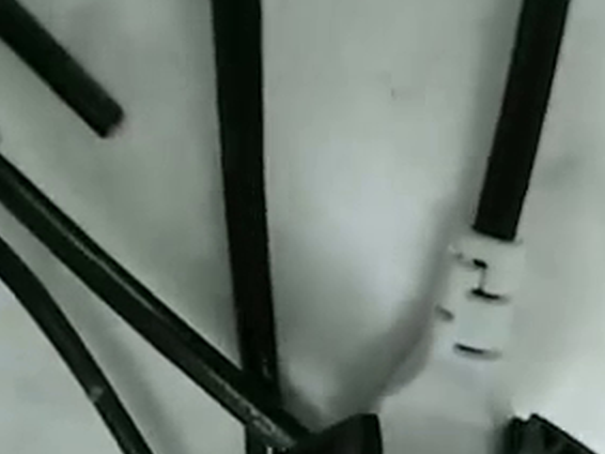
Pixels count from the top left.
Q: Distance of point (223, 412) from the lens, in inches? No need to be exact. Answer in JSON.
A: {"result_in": 5}
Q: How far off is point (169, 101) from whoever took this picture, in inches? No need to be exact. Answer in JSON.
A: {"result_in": 4}
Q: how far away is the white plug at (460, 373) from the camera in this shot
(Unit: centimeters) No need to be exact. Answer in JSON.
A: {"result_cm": 11}
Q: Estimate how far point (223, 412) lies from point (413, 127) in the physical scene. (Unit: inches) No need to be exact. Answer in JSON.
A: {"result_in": 2}
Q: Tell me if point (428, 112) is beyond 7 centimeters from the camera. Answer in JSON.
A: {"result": true}
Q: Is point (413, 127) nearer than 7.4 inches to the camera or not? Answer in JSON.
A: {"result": true}
